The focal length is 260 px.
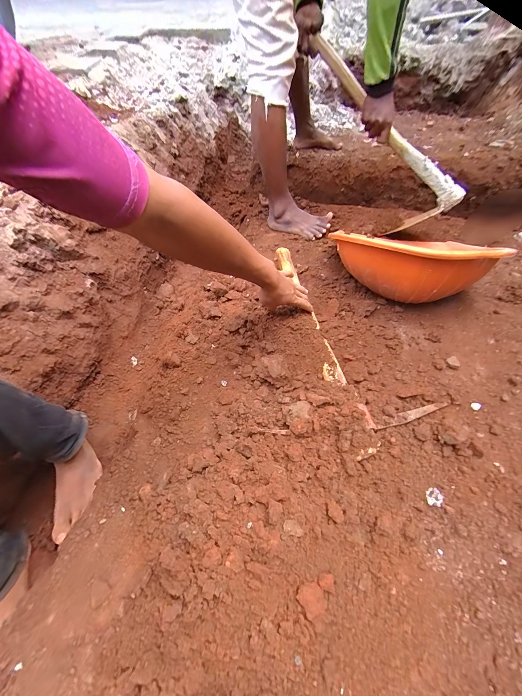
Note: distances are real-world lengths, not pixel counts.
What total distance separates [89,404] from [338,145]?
5.391 ft

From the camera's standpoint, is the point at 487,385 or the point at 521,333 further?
the point at 521,333

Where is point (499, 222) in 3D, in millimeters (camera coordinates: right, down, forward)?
(955, -501, 1027)

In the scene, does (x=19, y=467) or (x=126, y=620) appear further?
(x=19, y=467)

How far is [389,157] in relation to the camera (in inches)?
48.27

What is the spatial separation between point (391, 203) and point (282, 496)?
1200mm

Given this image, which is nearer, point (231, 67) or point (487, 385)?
point (487, 385)

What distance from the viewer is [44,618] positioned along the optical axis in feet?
1.146

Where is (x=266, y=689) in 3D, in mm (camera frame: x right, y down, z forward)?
(6, 399, 300)

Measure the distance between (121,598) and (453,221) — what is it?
1.424 meters

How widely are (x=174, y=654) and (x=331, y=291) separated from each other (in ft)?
2.455

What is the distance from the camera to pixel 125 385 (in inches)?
31.19

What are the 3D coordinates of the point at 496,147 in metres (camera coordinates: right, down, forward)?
(1.133, -0.966, 1.233)

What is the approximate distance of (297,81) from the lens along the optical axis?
4.159ft

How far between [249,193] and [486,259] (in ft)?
4.081

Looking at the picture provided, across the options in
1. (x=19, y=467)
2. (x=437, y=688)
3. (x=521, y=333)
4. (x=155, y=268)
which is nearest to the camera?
(x=437, y=688)

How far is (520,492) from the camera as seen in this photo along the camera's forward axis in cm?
44.6

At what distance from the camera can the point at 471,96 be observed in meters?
1.697

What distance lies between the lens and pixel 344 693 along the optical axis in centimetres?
31.2

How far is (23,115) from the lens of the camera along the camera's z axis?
0.576ft

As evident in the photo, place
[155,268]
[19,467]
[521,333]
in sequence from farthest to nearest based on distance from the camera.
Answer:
[155,268] → [521,333] → [19,467]

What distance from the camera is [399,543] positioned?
1.346ft

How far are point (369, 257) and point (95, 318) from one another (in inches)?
30.18
